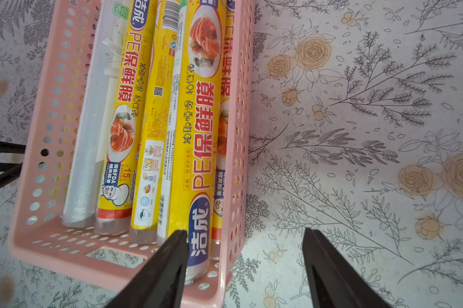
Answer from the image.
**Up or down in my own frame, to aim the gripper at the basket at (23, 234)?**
Down

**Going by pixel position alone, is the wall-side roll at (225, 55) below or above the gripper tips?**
Above

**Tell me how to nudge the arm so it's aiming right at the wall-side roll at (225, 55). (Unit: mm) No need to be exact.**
21 millimetres left, then 67 millimetres up

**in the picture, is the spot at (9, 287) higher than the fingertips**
No

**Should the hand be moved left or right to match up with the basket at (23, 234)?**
Left

